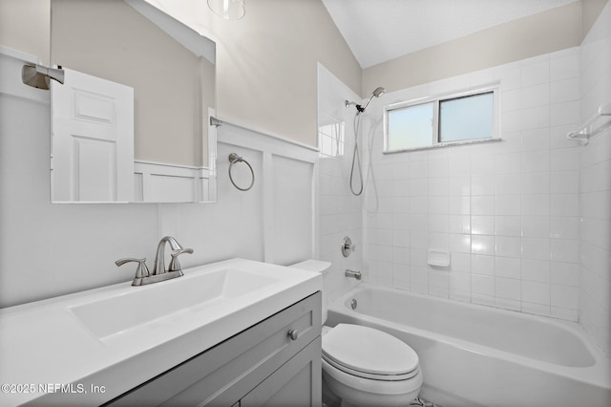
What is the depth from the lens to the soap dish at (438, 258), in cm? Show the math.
Opposite edges: (427, 258), (450, 258)
Physical span across the view ~ 19.6 cm
Span in the image = 450 - 427 = 23 px
Focal length ~ 270 px
Depth = focal length * physical span / span in the image = 270 * 19.6 / 23 = 230.1 cm
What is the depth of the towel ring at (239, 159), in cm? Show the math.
Opposite edges: (241, 156), (241, 191)
Physical span across the view ~ 17.0 cm
Span in the image = 191 - 156 = 35 px
Depth = focal length * physical span / span in the image = 270 * 17.0 / 35 = 131.1 cm
